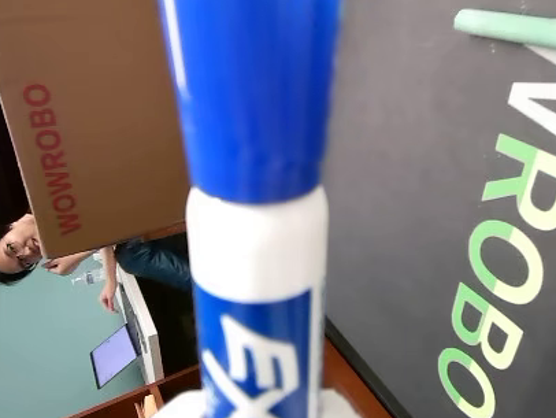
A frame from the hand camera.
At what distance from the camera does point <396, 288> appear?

approx. 29.4 cm

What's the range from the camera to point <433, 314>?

approx. 26.9 cm

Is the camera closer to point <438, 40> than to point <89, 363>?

yes

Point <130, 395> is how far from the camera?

approx. 140.2 cm

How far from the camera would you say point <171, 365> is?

approx. 184.6 cm

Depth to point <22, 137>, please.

approx. 41.4 cm

